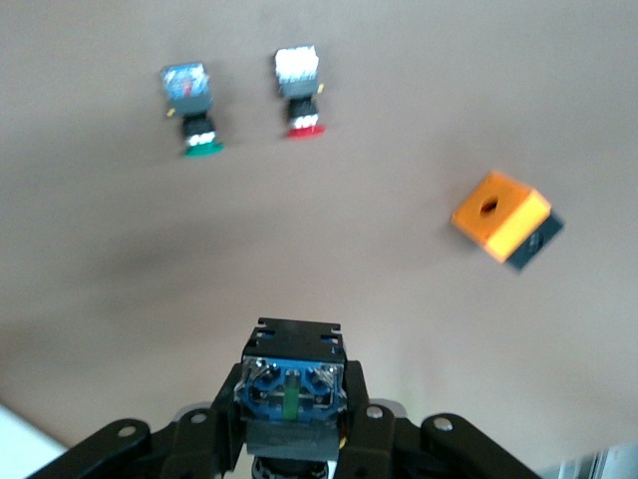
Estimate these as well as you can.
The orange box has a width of 9.7 centimeters.
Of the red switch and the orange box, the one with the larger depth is the orange box.
